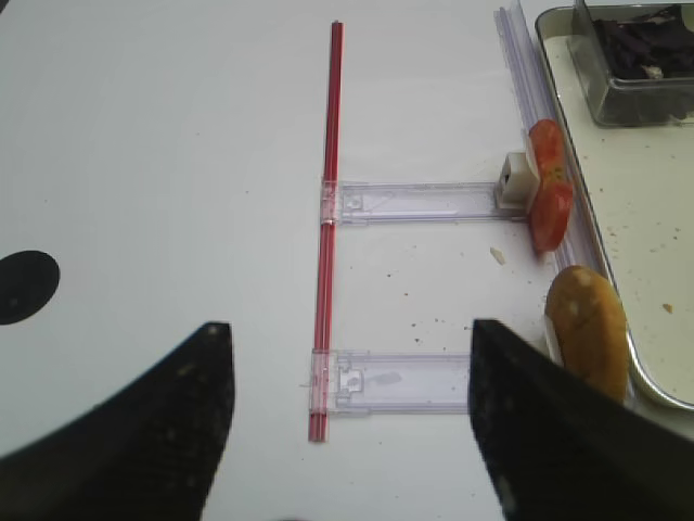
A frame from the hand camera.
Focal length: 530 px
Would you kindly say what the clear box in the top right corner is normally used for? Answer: It is normally used for holding or storing small items.
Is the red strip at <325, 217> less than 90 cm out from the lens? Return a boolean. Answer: true
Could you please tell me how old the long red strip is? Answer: I can't tell its age from the photo.
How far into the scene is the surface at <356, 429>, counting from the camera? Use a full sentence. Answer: Judging by eye, the surface at <356, 429> is 31.5 cm from the camera.
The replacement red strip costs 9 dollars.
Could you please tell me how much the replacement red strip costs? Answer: The replacement red strip costs 9 dollars.
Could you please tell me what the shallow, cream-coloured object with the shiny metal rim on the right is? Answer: A tray
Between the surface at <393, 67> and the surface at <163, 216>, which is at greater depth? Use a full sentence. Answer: Between the surface at <393, 67> and the surface at <163, 216>, the object deeper in the scene is the surface at <393, 67>.
